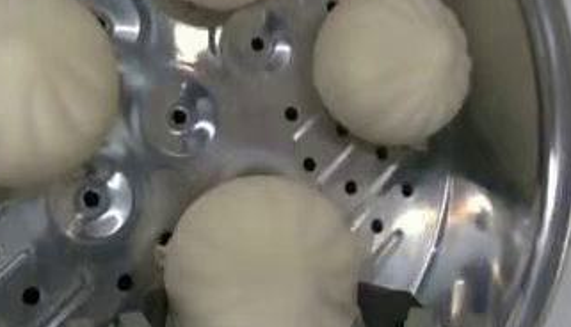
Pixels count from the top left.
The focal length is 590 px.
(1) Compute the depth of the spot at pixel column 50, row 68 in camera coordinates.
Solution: 0.192 m
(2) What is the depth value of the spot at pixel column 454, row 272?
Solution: 0.271 m
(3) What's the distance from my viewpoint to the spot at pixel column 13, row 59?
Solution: 0.186 m
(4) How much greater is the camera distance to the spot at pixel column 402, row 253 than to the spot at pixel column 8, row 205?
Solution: 0.058 m
